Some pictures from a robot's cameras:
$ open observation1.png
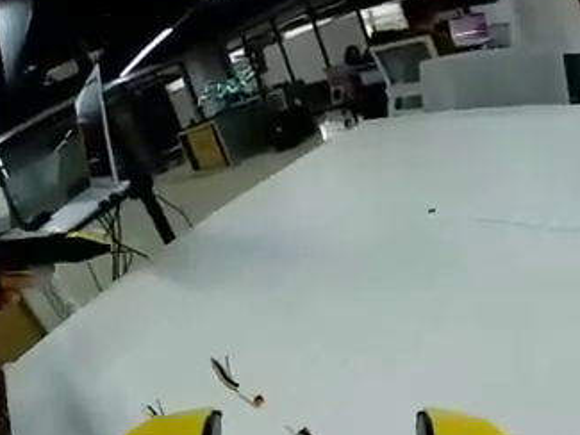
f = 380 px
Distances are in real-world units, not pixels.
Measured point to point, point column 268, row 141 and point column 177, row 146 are 5.2 feet apart.
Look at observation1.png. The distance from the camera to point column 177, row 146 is 19.2 feet.
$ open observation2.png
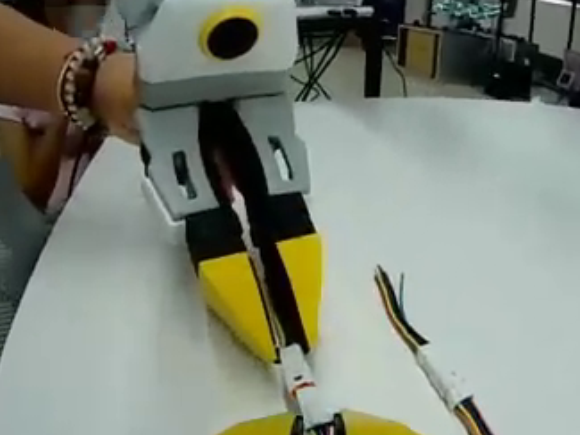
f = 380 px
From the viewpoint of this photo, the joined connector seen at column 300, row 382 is 0.5 feet away.
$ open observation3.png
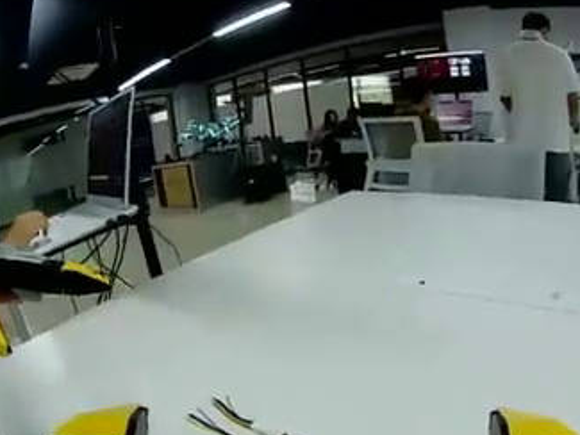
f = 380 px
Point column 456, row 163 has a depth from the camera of 3.6 feet.
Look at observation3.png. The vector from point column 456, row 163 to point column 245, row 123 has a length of 17.1 feet.
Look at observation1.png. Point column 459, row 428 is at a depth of 0.3 feet.
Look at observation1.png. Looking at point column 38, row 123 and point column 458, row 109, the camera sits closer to point column 458, row 109.
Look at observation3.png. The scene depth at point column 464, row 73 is 10.2 feet.
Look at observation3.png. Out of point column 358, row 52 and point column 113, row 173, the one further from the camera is point column 358, row 52.
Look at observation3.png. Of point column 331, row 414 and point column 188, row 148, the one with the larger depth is point column 188, row 148.
